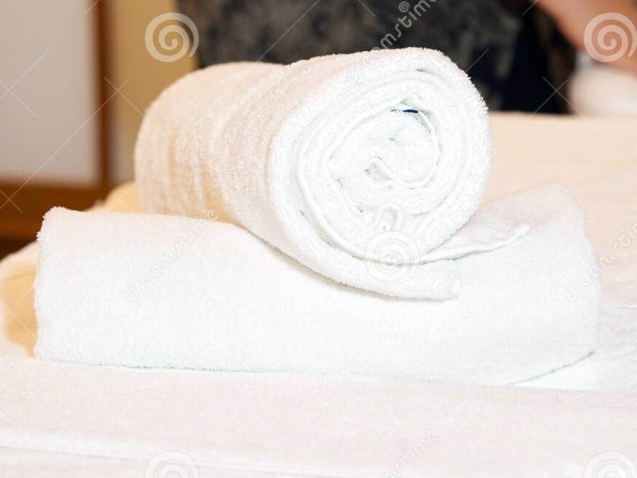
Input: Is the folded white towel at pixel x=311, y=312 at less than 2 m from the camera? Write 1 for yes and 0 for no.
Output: 1
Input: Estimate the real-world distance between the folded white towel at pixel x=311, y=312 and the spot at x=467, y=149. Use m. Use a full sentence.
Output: The direct distance between the folded white towel at pixel x=311, y=312 and the spot at x=467, y=149 works out to 0.14 m.
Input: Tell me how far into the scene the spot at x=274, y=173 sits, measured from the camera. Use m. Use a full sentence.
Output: From where the picture was taken, the spot at x=274, y=173 is about 1.29 m away.
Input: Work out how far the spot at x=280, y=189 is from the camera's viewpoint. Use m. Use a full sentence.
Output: The distance between the lens and the spot at x=280, y=189 is 1.29 m.
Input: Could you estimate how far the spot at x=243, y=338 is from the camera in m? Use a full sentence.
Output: The z-distance from the camera to the spot at x=243, y=338 is 1.30 m.
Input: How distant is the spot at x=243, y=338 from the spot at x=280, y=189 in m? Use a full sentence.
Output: A straight line from the spot at x=280, y=189 to the spot at x=243, y=338 would be 0.10 m long.
